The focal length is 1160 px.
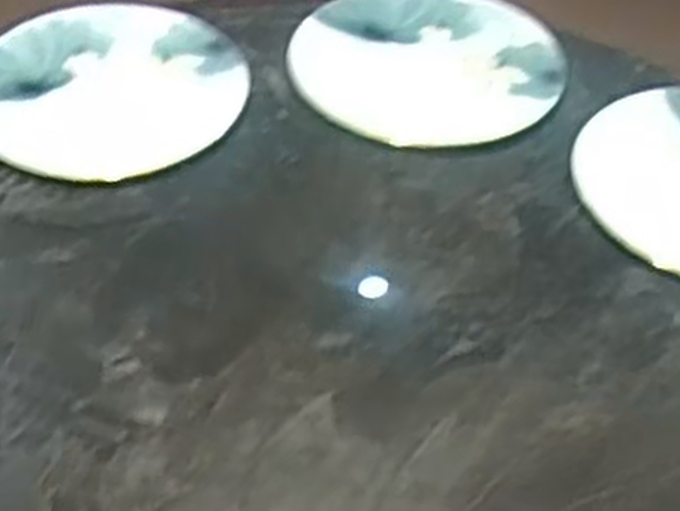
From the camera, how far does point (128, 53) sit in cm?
120.4

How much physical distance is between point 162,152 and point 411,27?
32.4 cm

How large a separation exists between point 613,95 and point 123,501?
666mm

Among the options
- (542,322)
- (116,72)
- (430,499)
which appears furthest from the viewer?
(116,72)

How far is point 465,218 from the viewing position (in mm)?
1075

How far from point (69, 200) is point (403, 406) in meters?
0.379

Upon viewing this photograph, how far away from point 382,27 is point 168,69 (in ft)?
0.799

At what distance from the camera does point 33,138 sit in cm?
112.9

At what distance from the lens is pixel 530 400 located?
3.029 feet

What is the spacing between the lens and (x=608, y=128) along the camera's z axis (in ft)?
3.855

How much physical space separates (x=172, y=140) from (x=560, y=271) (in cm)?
39.4

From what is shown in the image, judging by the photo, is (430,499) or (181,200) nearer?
(430,499)

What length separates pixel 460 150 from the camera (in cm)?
114.7

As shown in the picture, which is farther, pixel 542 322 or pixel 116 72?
pixel 116 72

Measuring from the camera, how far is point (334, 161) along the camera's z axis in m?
1.124

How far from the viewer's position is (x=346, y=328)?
0.967 m

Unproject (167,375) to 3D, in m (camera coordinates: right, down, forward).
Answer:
(-0.138, 0.096, 0.923)

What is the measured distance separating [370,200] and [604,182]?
24.0cm

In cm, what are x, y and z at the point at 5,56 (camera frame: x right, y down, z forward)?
(-35.0, -20.8, 120.1)

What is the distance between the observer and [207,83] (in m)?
1.182

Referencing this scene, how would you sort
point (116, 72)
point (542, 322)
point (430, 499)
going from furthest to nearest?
point (116, 72)
point (542, 322)
point (430, 499)

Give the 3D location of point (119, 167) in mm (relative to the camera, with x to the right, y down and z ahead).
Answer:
(-214, -86, 1117)

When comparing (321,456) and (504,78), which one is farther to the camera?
(504,78)
